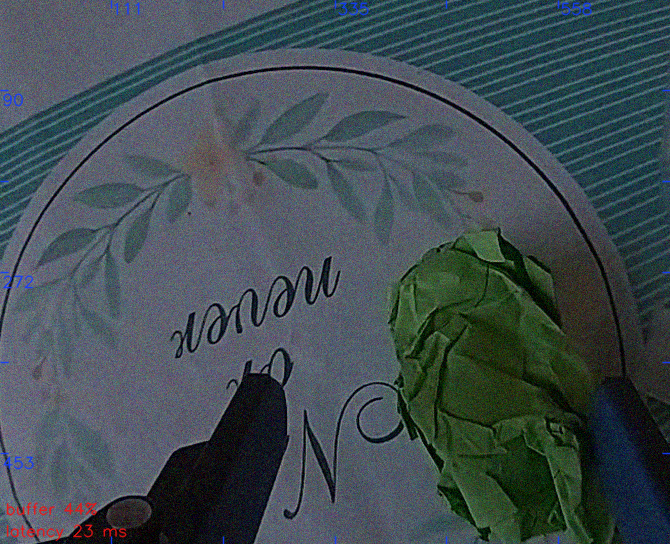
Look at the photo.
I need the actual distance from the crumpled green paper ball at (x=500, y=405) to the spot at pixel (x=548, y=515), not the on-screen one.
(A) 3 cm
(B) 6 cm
(A)
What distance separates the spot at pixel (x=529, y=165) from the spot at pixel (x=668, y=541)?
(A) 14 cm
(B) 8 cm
(A)
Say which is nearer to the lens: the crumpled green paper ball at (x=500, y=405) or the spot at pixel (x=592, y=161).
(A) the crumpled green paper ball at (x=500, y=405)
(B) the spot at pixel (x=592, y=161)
(A)
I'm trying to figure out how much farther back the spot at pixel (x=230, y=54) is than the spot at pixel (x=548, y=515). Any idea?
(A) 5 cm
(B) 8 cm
(B)
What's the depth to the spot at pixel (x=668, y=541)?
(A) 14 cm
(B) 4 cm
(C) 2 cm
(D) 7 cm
(D)
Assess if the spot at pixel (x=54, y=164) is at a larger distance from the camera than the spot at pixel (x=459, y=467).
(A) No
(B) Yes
(B)
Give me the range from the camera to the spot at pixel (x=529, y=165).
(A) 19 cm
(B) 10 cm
(A)
